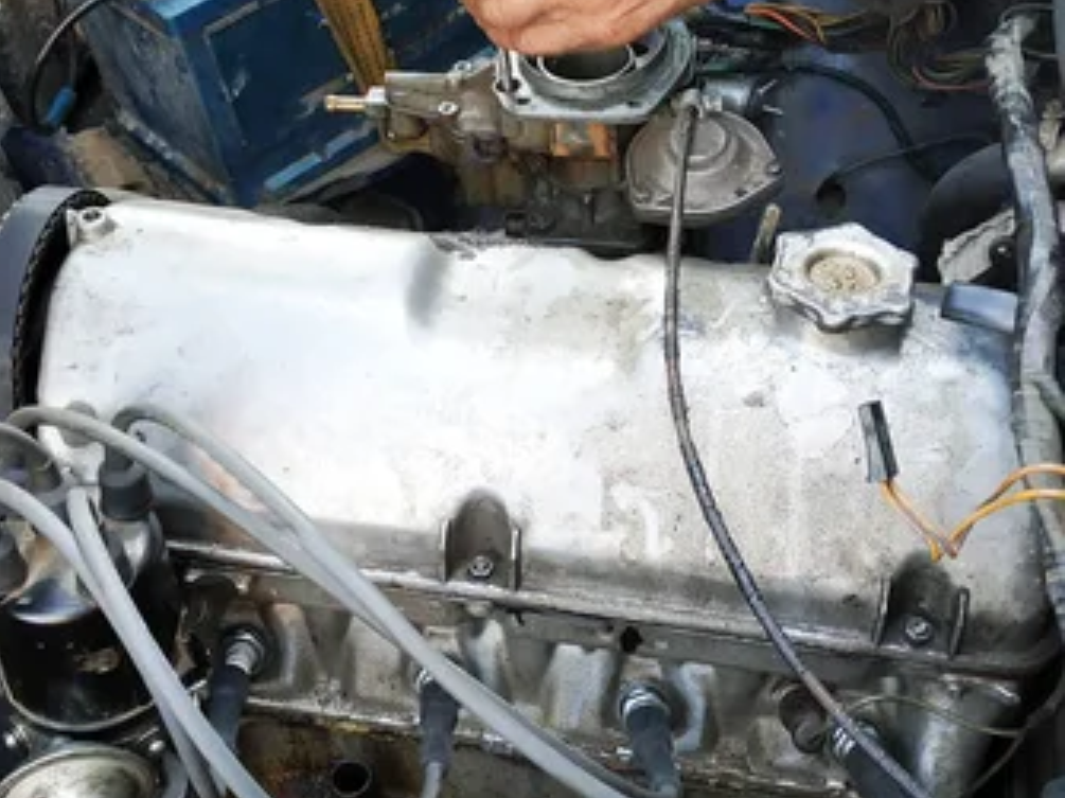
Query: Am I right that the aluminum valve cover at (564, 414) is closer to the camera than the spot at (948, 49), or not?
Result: yep
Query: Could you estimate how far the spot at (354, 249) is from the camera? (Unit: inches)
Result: 44.9in
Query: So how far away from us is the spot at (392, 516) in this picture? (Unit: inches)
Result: 42.2in
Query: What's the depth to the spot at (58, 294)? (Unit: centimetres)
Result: 113.1cm
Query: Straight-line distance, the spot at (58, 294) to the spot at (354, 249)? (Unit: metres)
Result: 0.134m
